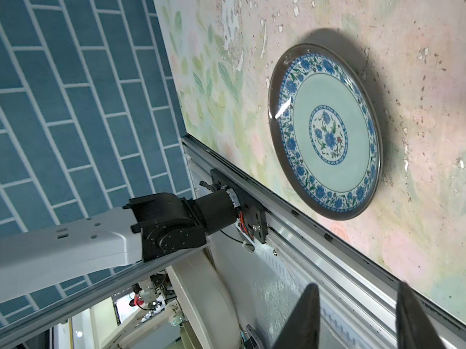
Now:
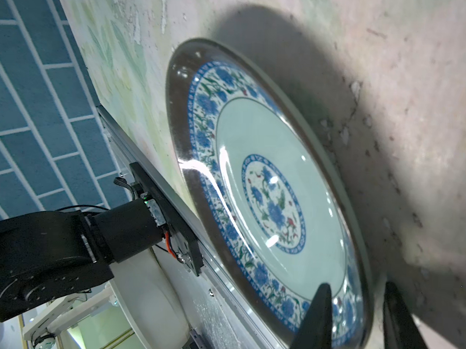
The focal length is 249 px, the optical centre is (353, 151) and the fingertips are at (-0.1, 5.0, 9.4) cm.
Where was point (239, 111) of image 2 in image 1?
[312, 82]
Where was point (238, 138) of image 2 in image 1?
[308, 99]
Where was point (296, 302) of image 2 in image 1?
[343, 196]
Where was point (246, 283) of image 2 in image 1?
[311, 200]
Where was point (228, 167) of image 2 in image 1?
[299, 126]
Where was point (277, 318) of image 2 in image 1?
[332, 211]
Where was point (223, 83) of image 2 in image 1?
[302, 69]
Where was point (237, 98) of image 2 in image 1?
[311, 75]
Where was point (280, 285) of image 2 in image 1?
[333, 192]
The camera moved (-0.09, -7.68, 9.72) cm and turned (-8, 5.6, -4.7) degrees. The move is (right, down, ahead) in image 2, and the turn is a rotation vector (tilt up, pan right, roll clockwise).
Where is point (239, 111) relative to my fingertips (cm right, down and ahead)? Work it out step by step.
Match in image 1: (312, 82)
Lens distortion: small
Corrected for the turn = (312, 82) rotated by (8, -5.6, 4.7) degrees = (291, 36)
Parallax in y = 36 - 111 = -75 px
Pixels from centre = 36 - 151 = -115 px
Depth = (focal length * move down - pixels from centre * move ahead) / parallax = (249 * (-7.68) - (-115) * 9.72) / (-75) = (-1912.32 - (-1117.8)) / (-75) = -794.52 / (-75) = 10.6 cm
Right of the camera = (x - centre x) * depth / focal length = (239 - 353) * 10.6 / 249 = -4.9 cm
Down from the camera = (y - centre y) * depth / focal length = (111 - 151) * 10.6 / 249 = -1.7 cm
From the fingertips = (right, down, depth) - fingertips = (-4.9, -1.7, 10.6) - (-0.1, 5.0, 9.4) = (-4.8, -6.7, 1.2) cm
Is that point where the fingertips would close? no
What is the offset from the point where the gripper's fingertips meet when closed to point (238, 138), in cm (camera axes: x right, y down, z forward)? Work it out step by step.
Match in image 1: (308, 99)
Lens distortion: small
Corrected for the turn = (308, 99) rotated by (8, -5.6, 4.7) degrees = (286, 55)
Parallax in y = 55 - 138 = -83 px
Pixels from centre = 55 - 151 = -96 px
Depth = (focal length * move down - pixels from centre * move ahead) / parallax = (249 * (-7.68) - (-96) * 9.72) / (-83) = (-1912.32 - (-933.12)) / (-83) = -979.2 / (-83) = 11.8 cm
Right of the camera = (x - centre x) * depth / focal length = (238 - 353) * 11.8 / 249 = -5.4 cm
Down from the camera = (y - centre y) * depth / focal length = (138 - 151) * 11.8 / 249 = -0.6 cm
From the fingertips = (right, down, depth) - fingertips = (-5.4, -0.6, 11.8) - (-0.1, 5.0, 9.4) = (-5.3, -5.6, 2.4) cm
Is that point where the fingertips would close? no
